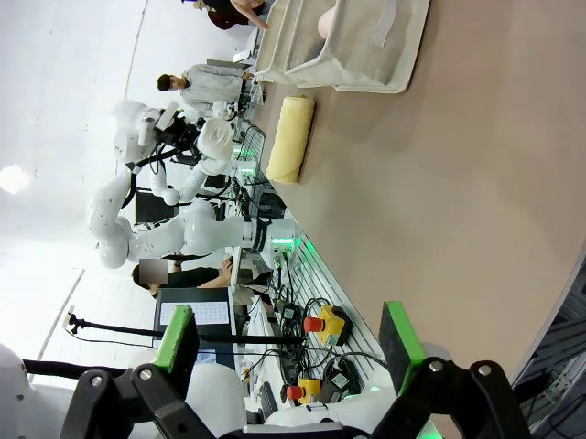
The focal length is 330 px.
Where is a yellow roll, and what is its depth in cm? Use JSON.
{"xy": [294, 125], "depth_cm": 75.6}
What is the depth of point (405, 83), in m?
0.409
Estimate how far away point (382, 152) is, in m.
0.468
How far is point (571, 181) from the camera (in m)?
0.191
